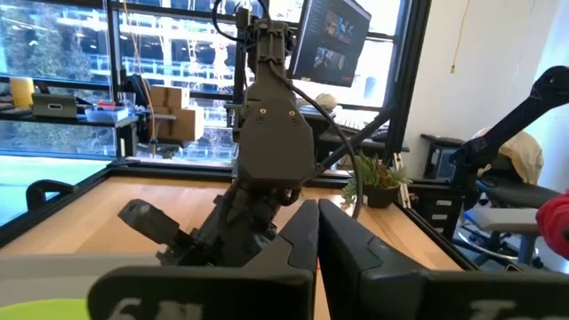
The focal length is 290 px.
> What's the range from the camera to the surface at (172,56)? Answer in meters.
~2.993 m
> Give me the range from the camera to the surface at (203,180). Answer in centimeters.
~76.8 cm
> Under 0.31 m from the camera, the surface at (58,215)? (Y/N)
N
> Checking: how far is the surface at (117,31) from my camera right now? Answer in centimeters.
~289.2 cm
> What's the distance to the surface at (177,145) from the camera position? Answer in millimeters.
~2934 mm
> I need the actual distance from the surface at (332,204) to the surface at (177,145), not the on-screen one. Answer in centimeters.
~306.0 cm
